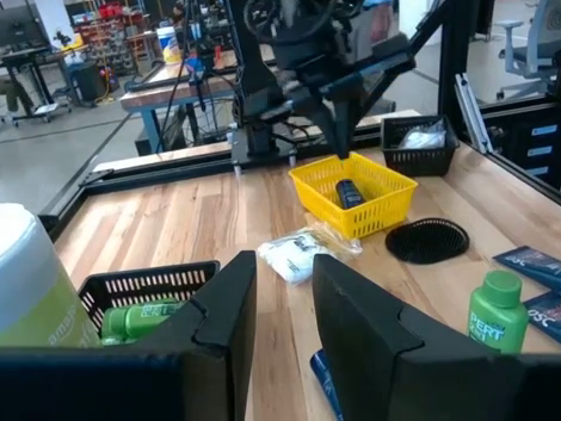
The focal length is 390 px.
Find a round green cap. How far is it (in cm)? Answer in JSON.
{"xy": [501, 289], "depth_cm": 25.7}
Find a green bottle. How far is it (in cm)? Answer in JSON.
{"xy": [499, 319], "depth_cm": 26.3}
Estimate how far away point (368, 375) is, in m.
0.068
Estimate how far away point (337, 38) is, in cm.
37.7
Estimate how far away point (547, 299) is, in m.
0.350
